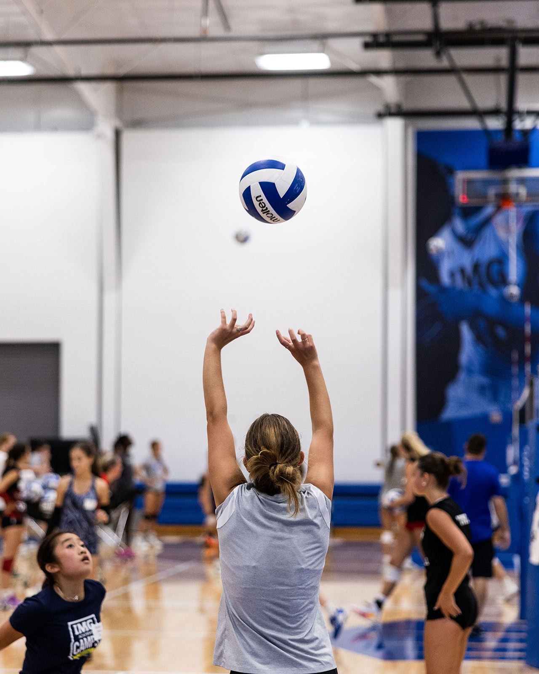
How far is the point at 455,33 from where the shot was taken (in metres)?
21.4

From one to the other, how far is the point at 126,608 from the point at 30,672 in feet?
33.2

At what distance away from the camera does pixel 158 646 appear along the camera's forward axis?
43.2 feet

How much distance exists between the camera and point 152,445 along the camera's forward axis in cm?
2722

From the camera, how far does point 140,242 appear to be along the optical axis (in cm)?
3059

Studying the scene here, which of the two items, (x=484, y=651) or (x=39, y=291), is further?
(x=39, y=291)

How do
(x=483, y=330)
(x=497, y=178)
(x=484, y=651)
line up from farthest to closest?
(x=483, y=330)
(x=497, y=178)
(x=484, y=651)

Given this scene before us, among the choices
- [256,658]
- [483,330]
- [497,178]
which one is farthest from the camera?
[483,330]

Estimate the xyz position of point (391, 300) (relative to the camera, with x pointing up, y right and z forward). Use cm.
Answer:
(64, 216, 2928)

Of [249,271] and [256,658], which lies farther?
[249,271]

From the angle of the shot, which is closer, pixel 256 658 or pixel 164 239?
pixel 256 658

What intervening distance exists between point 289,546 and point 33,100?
27.9m

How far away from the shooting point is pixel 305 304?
29937 mm

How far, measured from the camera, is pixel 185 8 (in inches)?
987

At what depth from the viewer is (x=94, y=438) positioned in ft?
97.5

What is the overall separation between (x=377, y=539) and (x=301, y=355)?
78.9ft

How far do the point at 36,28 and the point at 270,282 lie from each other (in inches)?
269

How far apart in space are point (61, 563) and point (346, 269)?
23.7 m

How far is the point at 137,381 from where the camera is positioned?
30453 mm

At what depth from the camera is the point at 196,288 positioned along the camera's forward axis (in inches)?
1198

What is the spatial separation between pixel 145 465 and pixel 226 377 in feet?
14.2

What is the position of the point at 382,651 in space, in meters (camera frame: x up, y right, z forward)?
(-2.48, 0.89, 13.05)

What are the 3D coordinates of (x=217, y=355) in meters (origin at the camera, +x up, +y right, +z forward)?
(-0.05, -0.15, 4.82)
